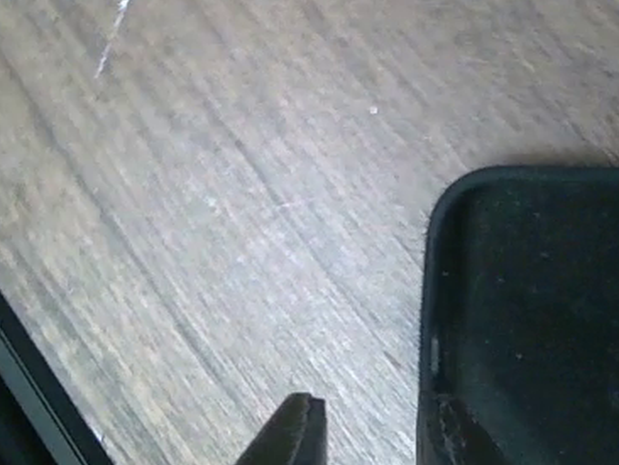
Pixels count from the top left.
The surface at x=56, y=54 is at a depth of 168 mm.
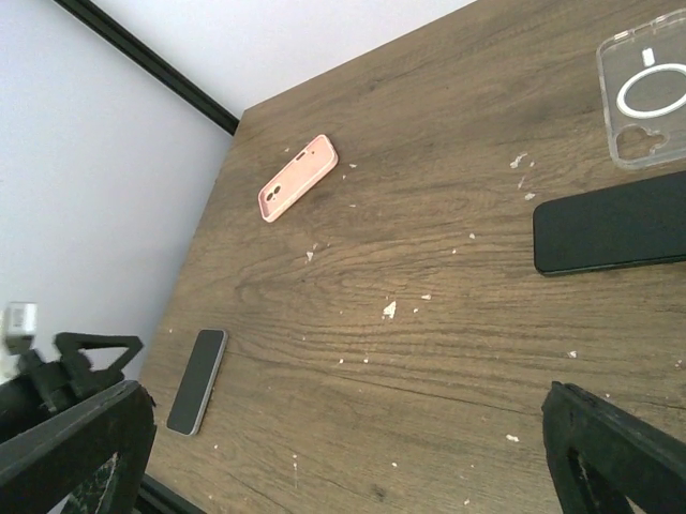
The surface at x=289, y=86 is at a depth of 819 mm.
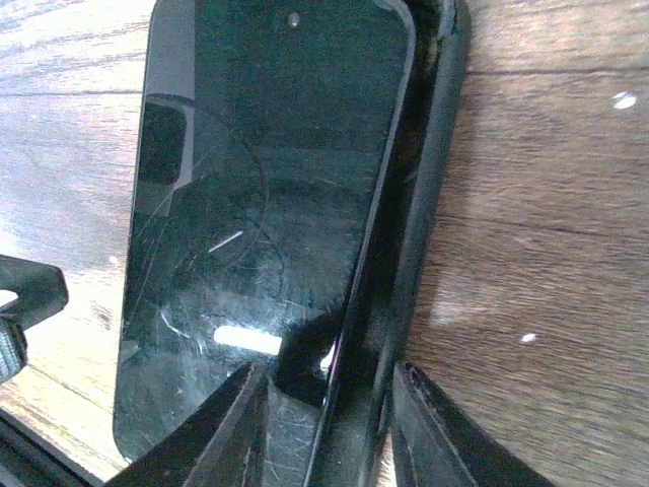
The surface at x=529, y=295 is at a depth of 84 mm.
